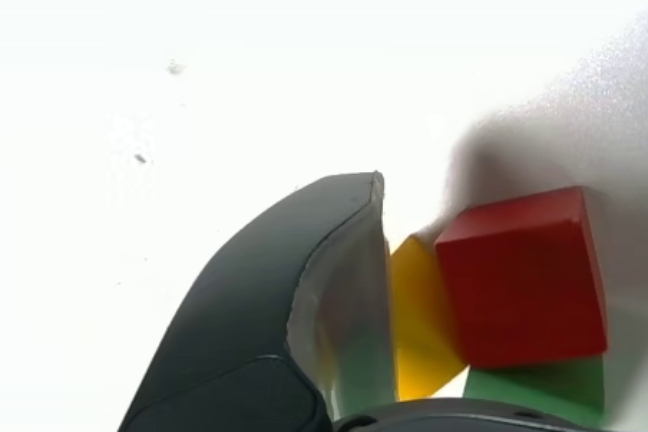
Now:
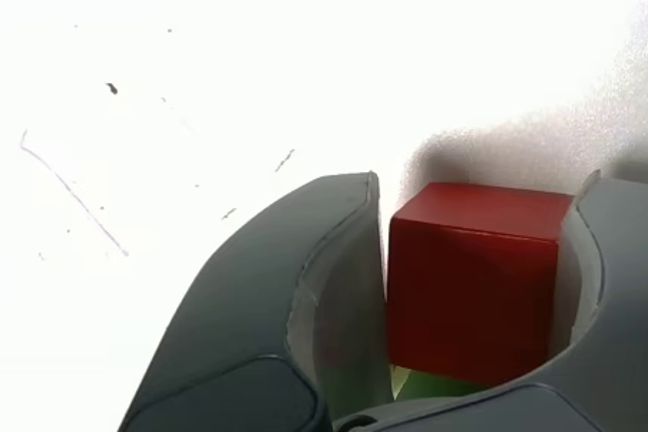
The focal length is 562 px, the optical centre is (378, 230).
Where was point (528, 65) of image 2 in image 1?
[473, 90]
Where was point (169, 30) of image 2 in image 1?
[183, 105]
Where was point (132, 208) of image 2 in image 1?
[168, 258]
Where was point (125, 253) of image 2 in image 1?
[166, 297]
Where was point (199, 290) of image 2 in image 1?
on the gripper
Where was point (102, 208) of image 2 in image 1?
[143, 262]
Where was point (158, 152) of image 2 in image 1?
[185, 207]
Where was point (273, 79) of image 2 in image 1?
[271, 132]
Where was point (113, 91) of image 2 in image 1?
[142, 161]
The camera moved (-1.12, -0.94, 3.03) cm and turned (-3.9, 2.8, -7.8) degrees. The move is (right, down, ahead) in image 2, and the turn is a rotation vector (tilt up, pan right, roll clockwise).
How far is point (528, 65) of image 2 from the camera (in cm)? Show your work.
Match in image 1: (473, 90)
Lens distortion: small
Corrected for the turn = (473, 90) rotated by (3.9, -2.8, 7.8) degrees = (467, 63)
Disparity in x = 467 − 528 = -61 px
Pixels from centre = 467 − 378 = 89 px
Depth = (focal length × move right − pixels from centre × move ahead) / disparity = (562 × (-1.12) − 89 × 3.03) / (-61) = (-629.44 − 269.67) / (-61) = -899.11 / (-61) = 14.7 cm
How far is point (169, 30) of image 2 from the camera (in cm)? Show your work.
Match in image 1: (183, 105)
Lens distortion: small
Corrected for the turn = (183, 105) rotated by (3.9, -2.8, 7.8) degrees = (170, 33)
Disparity in y = 33 − 30 = 3 px, too small to triangulate
Estimated depth ≈ 18.1 cm
